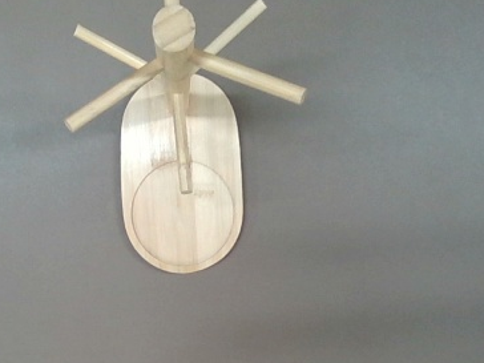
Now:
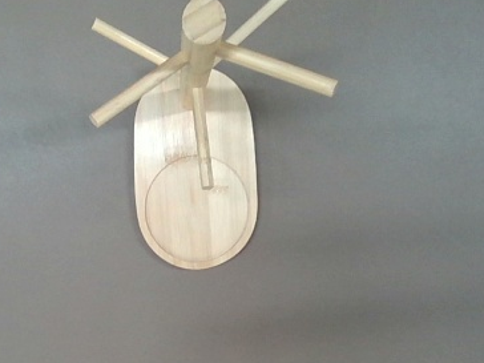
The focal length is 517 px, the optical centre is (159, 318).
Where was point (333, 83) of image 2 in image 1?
[300, 91]
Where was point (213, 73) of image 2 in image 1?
[195, 79]
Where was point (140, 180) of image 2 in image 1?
[126, 184]
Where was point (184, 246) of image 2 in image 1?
[170, 250]
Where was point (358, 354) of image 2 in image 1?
[343, 359]
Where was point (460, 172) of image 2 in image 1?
[445, 179]
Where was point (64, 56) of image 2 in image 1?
[52, 61]
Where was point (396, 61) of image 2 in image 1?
[381, 69]
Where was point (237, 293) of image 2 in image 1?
[223, 297]
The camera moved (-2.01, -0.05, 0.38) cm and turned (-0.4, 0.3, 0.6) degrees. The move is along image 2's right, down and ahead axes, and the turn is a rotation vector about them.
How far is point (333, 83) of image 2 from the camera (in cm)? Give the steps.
Match in image 1: (300, 91)
Lens distortion: small
Without the rotation = (300, 91) rotated by (0.4, -0.3, -0.6) degrees = (295, 86)
Shift in x = 295 - 333 = -38 px
Pixels from centre = 295 - 159 = 136 px
Depth = (focal length · move right - pixels from centre · move ahead) / shift = (517 · (-2.01) - 136 · 0.38) / (-38) = (-1039.17 - 51.68) / (-38) = -1090.85 / (-38) = 28.7 cm
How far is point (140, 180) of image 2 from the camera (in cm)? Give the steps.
Match in image 1: (126, 184)
Lens distortion: small
Without the rotation = (126, 184) rotated by (0.4, -0.3, -0.6) degrees = (122, 180)
Shift in x = 122 - 140 = -18 px
Pixels from centre = 122 - 159 = -37 px
Depth = (focal length · move right - pixels from centre · move ahead) / shift = (517 · (-2.01) - (-37) · 0.38) / (-18) = (-1039.17 - (-14.06)) / (-18) = -1025.11 / (-18) = 57.0 cm
